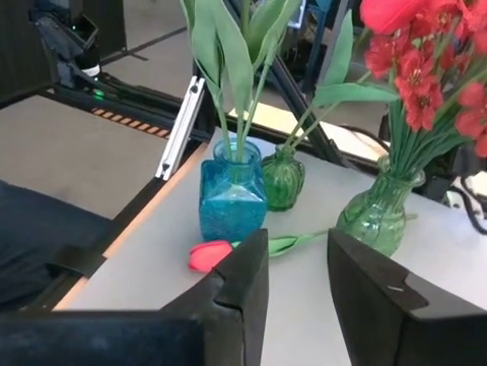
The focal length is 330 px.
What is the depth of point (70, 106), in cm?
201.1
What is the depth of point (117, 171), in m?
1.628
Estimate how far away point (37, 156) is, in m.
1.615
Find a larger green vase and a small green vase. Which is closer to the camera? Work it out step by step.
Larger green vase: pixel (379, 215), depth ≈ 34.7 cm
Small green vase: pixel (283, 177), depth ≈ 41.9 cm
Comparison: 34.7 < 41.9
Answer: larger green vase
